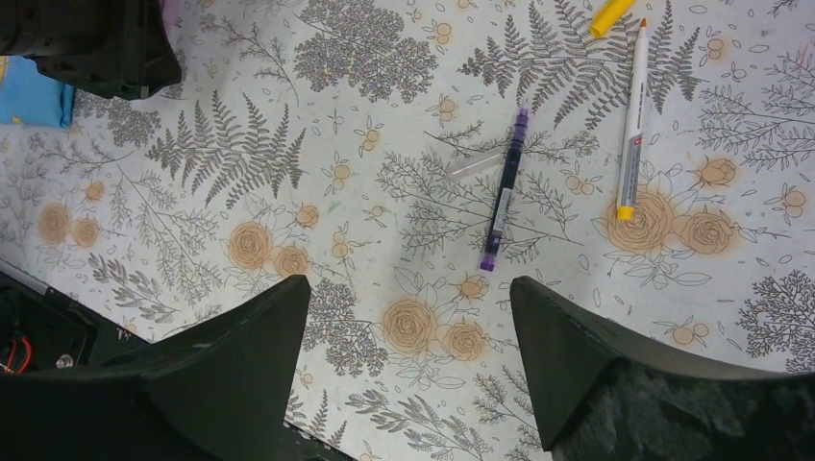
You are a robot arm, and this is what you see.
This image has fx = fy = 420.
To bring the tool in line with the dark pen near (503,192), nudge it right.
Counting only the direction the gripper points, the dark pen near (503,192) is ahead of the jaw tips by 123 millimetres.
